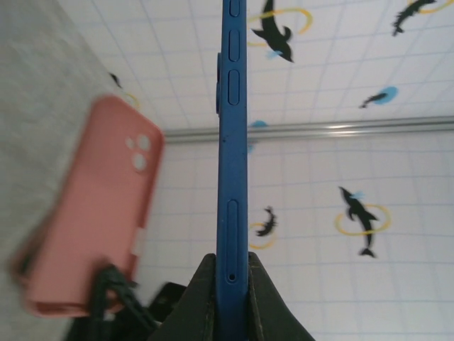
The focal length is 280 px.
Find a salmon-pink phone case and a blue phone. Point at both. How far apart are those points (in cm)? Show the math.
Salmon-pink phone case: pixel (96, 223), depth: about 19.1 cm
Blue phone: pixel (232, 84), depth: about 8.3 cm
Difference in the image plane: about 11.0 cm
Depth difference = 19.1 - 8.3 = 10.8 cm
Straight-line distance = sqrt(difference in the image plane^2 + depth difference^2) = sqrt(11.0^2 + 10.8^2) = 15.4 cm
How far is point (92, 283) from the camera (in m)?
0.189
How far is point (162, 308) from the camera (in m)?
0.264
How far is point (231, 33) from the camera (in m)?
0.088
